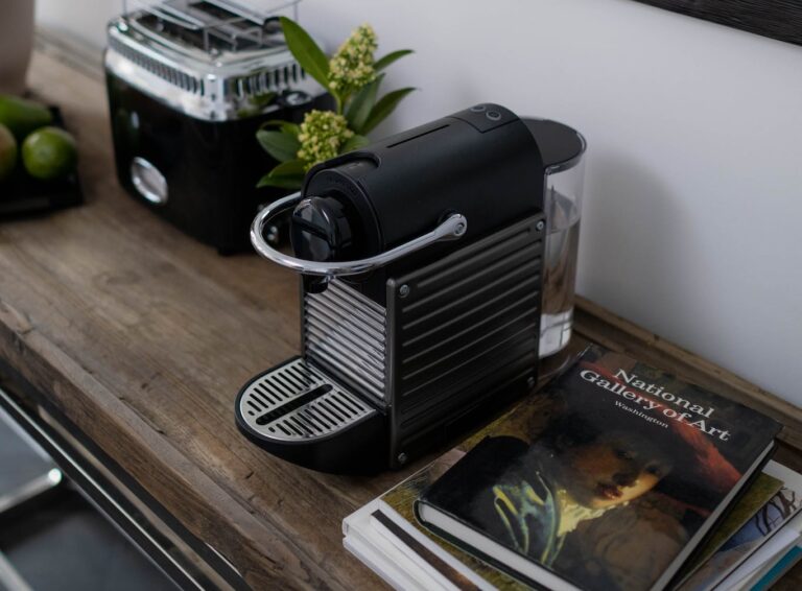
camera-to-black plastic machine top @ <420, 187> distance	103 centimeters
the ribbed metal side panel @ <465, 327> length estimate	19 centimeters
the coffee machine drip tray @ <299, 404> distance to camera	109 centimeters
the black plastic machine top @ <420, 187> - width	9 centimeters
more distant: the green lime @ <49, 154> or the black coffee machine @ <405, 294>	the green lime
